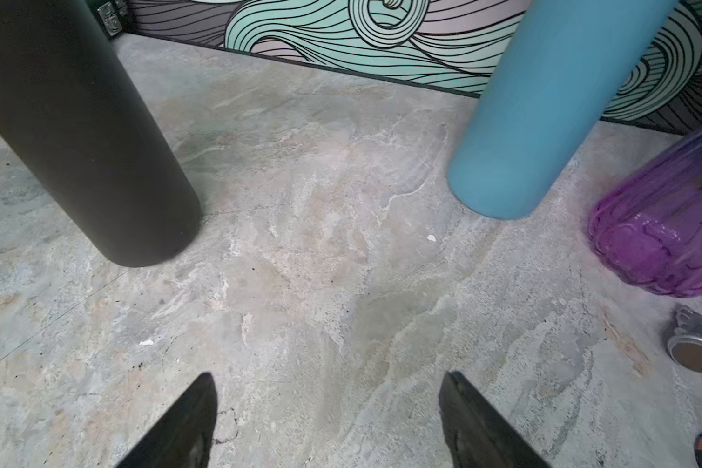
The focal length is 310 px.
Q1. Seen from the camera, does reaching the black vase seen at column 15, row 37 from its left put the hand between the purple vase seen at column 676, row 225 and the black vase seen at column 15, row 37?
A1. No.

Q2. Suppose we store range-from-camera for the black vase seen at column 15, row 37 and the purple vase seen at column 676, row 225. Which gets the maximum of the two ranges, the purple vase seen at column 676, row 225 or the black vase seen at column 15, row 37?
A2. The purple vase.

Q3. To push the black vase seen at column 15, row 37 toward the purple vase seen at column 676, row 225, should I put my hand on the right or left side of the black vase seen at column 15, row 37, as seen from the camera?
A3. Left.

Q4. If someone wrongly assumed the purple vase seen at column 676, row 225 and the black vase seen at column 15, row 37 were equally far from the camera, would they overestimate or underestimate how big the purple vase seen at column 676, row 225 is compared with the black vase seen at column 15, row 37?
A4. Underestimate.

